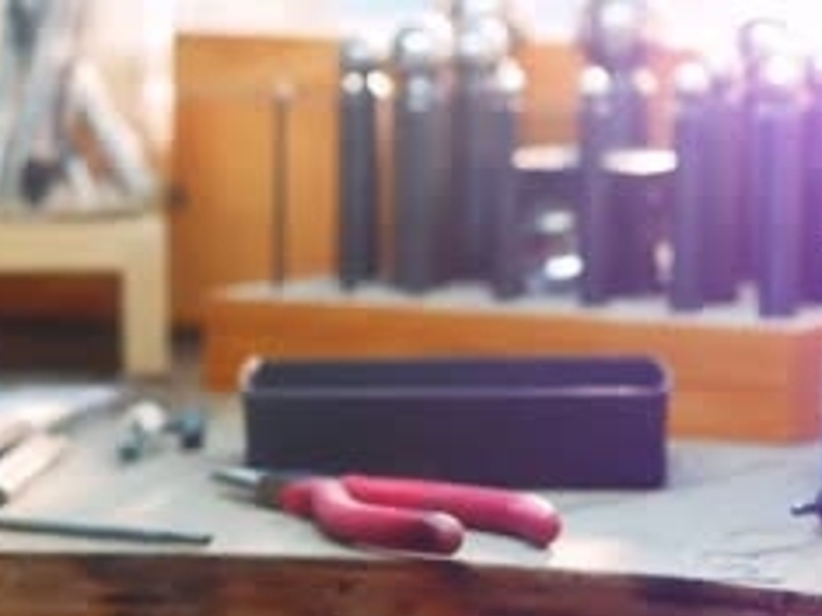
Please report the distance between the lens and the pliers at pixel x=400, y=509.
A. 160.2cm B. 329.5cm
A
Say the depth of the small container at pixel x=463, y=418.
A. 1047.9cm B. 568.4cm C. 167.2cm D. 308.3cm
C
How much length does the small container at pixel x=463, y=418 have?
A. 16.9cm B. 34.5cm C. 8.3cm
A
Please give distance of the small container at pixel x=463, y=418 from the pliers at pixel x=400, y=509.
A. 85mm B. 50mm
A
